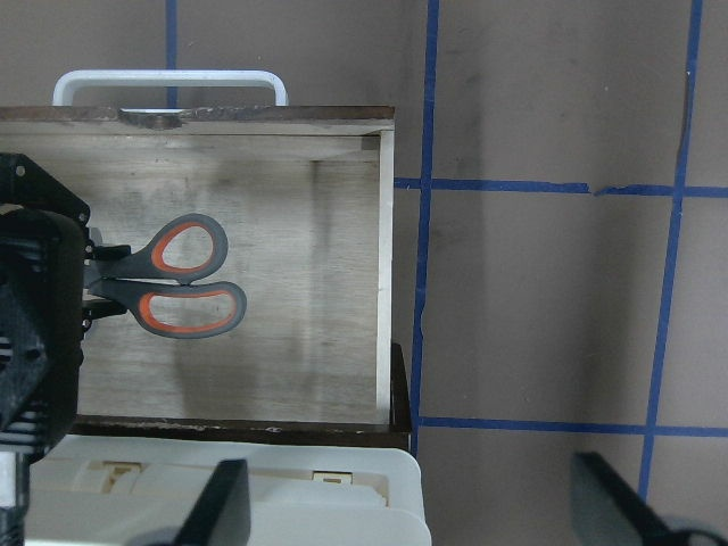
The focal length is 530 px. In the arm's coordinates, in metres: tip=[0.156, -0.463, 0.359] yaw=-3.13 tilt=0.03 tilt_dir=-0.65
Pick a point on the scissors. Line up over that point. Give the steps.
Scissors: at (112, 270)
Where the gripper would land: (394, 338)
Error right in the image ~ -0.181 m
Error up in the image ~ 0.049 m
Image right, in the arm's axes = (cos(yaw), sin(yaw)) = (cos(-3.13), sin(-3.13)) = (-1.000, -0.012)
Image up, in the arm's axes = (-sin(yaw), cos(yaw)) = (0.012, -1.000)
Move = error right * image right + error up * image up = -0.181 * (-1.000, -0.012) + 0.049 * (0.012, -1.000) = (0.182, -0.047) m
Target = tip + move = (0.156, -0.463) + (0.182, -0.047) = (0.338, -0.510) m
Length of the move = sqrt(0.182**2 + (-0.047)**2) = 0.188 m
Already lined up (within 0.02 m)? 0.188 >= 0.02, so no
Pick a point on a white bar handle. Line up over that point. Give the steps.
White bar handle: at (74, 80)
Where the gripper would land: (394, 338)
Error right in the image ~ -0.219 m
Error up in the image ~ 0.180 m
Image right, in the arm's axes = (cos(yaw), sin(yaw)) = (cos(-3.13), sin(-3.13)) = (-1.000, -0.012)
Image up, in the arm's axes = (-sin(yaw), cos(yaw)) = (0.012, -1.000)
Move = error right * image right + error up * image up = -0.219 * (-1.000, -0.012) + 0.180 * (0.012, -1.000) = (0.221, -0.177) m
Target = tip + move = (0.156, -0.463) + (0.221, -0.177) = (0.377, -0.640) m
Length of the move = sqrt(0.221**2 + (-0.177)**2) = 0.283 m
Already lined up (within 0.02 m)? 0.283 >= 0.02, so no
